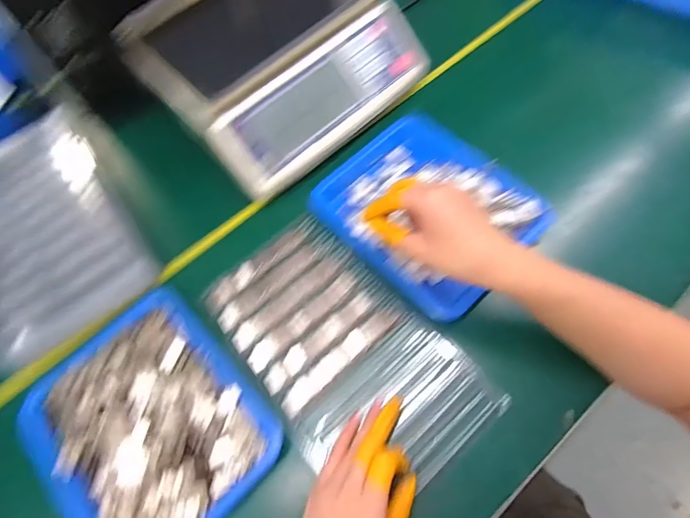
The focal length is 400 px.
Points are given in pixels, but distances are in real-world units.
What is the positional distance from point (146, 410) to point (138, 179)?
0.320 m

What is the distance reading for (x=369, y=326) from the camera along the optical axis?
1.316 ft

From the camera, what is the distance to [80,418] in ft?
1.190

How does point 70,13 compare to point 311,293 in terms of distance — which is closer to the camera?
point 311,293

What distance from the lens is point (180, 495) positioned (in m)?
0.338

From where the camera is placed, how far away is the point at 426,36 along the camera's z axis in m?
0.737

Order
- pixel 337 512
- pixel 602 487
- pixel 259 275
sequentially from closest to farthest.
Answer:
1. pixel 337 512
2. pixel 259 275
3. pixel 602 487

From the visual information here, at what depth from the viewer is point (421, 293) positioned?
1.322 feet

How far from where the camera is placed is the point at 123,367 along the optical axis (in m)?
0.383

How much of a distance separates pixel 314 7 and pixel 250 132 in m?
0.275

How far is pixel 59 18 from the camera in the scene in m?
0.475

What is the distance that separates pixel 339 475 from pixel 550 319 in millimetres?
216

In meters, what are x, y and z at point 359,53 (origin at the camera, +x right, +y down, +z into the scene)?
(0.018, -0.254, 0.492)

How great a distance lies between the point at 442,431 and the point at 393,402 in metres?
0.049

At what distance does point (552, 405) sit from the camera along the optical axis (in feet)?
1.224

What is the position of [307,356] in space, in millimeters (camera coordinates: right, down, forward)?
(-37, 97, 397)

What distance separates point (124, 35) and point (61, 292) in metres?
0.335

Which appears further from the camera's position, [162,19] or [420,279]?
[162,19]

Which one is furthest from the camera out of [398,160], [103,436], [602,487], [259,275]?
[602,487]

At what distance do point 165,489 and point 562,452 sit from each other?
1.204 m

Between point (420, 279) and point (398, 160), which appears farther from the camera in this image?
point (398, 160)

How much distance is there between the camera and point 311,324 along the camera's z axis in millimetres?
404

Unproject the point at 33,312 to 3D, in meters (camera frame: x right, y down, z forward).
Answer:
(-0.378, 0.065, 0.482)
